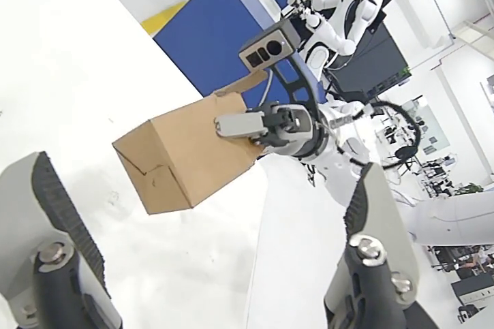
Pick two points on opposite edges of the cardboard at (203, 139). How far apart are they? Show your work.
Actual size ~ 7.7 cm
Edge pixels: (187, 104), (224, 185)
Size in the image = sqrt((224 - 187)**2 + (185 - 104)**2) = 89 px
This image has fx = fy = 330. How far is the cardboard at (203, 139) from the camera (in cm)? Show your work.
Distance from the camera = focal length * actual size / size in the image = 330 * 7.7 / 89 = 28.6 cm
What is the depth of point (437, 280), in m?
5.130
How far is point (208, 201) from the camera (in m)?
0.604
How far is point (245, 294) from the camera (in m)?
0.558
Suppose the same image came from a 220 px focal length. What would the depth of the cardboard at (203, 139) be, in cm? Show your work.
Distance from the camera = focal length * actual size / size in the image = 220 * 7.7 / 89 = 19.0 cm
